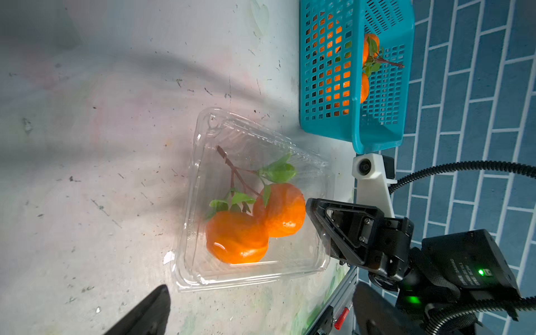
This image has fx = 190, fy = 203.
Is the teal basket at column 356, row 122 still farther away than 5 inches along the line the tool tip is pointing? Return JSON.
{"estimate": true}
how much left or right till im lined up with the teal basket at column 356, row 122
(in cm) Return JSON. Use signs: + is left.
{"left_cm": -11.9}
